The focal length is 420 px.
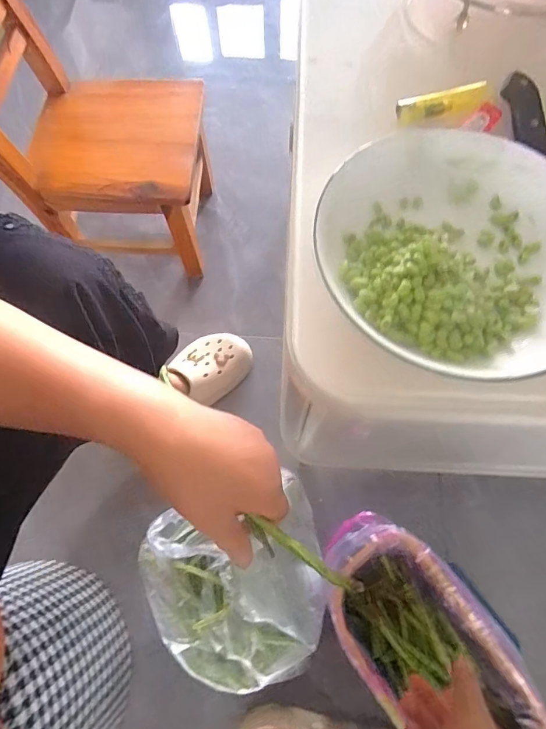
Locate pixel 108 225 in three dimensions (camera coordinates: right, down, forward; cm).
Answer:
(-32.7, -27.8, 83.8)

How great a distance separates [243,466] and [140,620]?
491 millimetres

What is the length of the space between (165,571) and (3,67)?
75.3 centimetres

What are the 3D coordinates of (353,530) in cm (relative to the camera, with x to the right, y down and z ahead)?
(10.7, 22.1, 56.1)

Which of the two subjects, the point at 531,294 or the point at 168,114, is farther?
the point at 168,114

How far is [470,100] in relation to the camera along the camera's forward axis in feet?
1.15

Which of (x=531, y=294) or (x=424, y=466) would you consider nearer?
(x=531, y=294)

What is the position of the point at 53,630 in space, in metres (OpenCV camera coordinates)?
(-0.241, 0.292, 0.462)

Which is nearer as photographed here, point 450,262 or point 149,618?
point 450,262

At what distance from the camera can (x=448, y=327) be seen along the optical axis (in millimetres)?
252

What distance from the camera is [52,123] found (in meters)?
0.68

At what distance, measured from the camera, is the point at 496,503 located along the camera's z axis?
0.68 metres

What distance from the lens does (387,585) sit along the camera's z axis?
1.731 ft

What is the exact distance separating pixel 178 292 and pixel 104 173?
0.788 ft

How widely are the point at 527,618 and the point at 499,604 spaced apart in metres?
0.05

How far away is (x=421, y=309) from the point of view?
0.829 ft

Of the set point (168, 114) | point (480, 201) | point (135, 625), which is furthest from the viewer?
point (168, 114)

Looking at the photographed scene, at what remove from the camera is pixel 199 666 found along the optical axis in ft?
1.77

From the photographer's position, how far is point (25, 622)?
44.1cm

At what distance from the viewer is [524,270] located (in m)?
0.28

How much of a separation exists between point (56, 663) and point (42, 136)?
71.9 centimetres

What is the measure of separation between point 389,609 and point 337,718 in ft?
0.64

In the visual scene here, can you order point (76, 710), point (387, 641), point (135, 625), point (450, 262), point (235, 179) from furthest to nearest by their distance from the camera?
point (235, 179) > point (135, 625) > point (387, 641) > point (76, 710) > point (450, 262)
